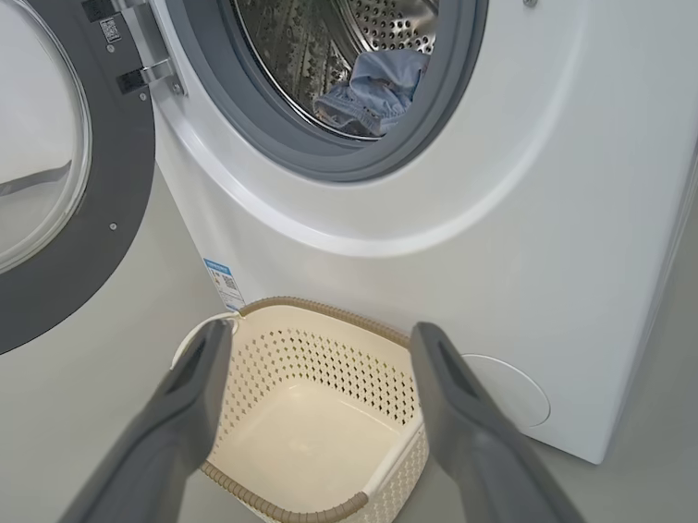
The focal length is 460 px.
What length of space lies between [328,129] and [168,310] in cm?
49.5

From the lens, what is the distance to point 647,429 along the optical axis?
49.9cm

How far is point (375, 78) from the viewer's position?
465 millimetres

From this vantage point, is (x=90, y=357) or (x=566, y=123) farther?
(x=90, y=357)

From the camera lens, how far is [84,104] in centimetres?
44.8

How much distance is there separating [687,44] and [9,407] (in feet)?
3.00

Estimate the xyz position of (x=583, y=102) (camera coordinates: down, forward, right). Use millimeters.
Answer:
(-93, 274, 136)

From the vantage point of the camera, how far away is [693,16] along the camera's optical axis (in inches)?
8.82

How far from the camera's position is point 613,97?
26.4cm

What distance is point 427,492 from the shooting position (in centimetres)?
47.6

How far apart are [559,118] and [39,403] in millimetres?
805

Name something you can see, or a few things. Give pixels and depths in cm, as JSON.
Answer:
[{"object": "drum", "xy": [288, 2], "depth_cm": 58.7}]

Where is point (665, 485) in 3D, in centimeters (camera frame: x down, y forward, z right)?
(21.3, 44.9, 29.9)

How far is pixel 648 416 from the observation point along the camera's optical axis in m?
0.51

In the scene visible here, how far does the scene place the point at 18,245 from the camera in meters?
0.45

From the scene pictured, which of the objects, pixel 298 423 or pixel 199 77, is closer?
pixel 199 77

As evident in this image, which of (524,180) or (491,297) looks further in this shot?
(491,297)

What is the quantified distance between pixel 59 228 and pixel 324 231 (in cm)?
29.6
